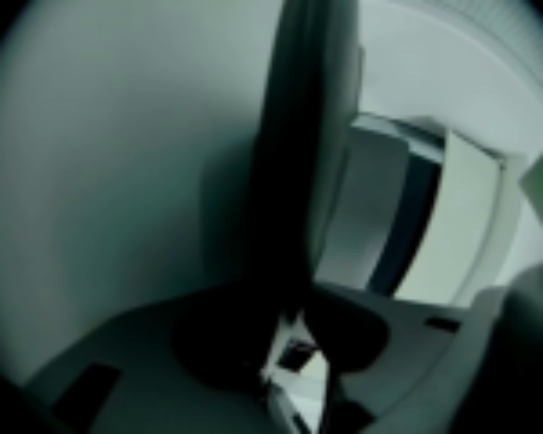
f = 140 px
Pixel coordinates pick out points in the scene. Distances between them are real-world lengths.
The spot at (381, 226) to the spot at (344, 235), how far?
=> 107 mm
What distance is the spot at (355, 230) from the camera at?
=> 361 mm
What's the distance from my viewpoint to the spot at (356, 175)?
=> 336 mm
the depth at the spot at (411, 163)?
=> 699 mm
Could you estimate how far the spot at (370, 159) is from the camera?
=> 312 mm
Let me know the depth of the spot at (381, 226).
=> 328 mm
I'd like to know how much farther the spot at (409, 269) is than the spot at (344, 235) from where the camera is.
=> 92 mm
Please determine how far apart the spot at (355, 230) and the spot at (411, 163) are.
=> 893 mm
